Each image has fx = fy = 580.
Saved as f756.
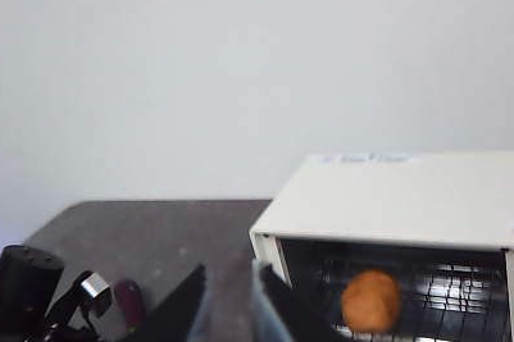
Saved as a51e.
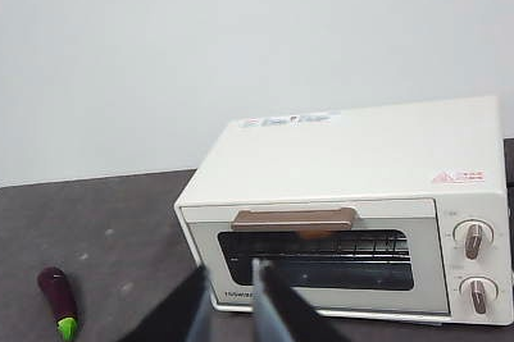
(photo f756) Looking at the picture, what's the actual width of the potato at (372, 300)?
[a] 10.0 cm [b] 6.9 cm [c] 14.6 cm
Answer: [b]
